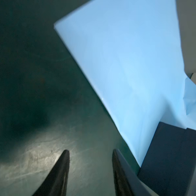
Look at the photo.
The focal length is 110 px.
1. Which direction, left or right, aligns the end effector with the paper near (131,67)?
right
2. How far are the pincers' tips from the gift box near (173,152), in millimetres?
174 millimetres
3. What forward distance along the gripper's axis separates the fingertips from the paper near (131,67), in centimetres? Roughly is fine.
10 centimetres
